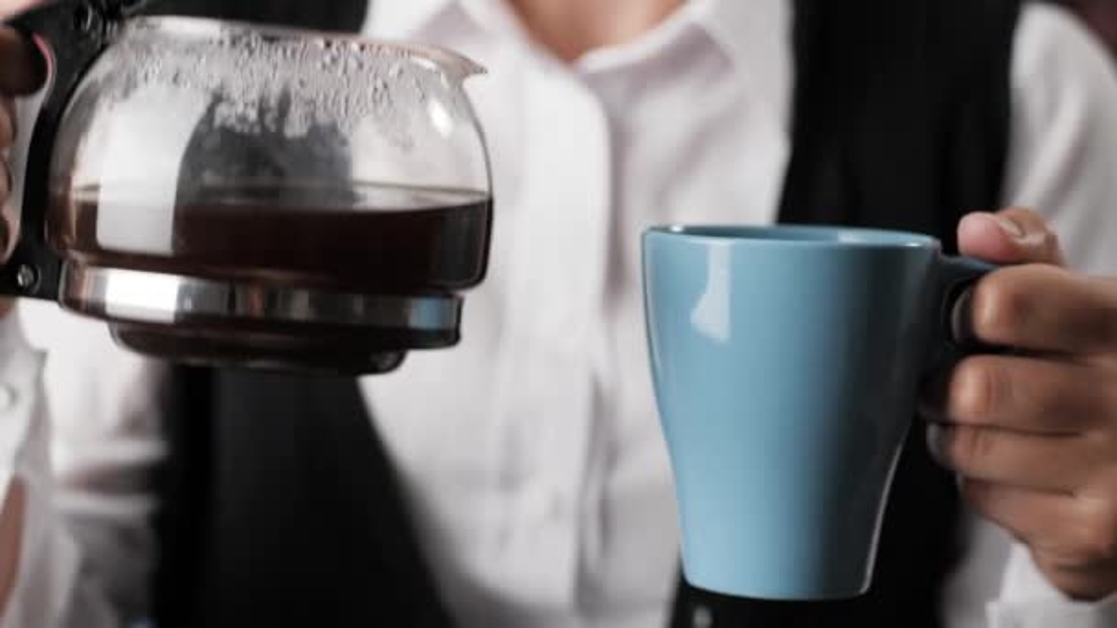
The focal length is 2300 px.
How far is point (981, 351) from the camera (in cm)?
68.4
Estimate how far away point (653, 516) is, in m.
0.999
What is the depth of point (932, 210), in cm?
99.8
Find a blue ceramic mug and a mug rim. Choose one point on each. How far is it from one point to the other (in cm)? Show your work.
Blue ceramic mug: pixel (790, 392), depth: about 65.6 cm
Mug rim: pixel (792, 234), depth: about 71.6 cm
Difference across the image: about 4.8 cm
Depth difference = 71.6 - 65.6 = 6.0 cm
Distance = sqrt(difference across the image^2 + depth difference^2) = sqrt(4.8^2 + 6.0^2) = 7.7 cm
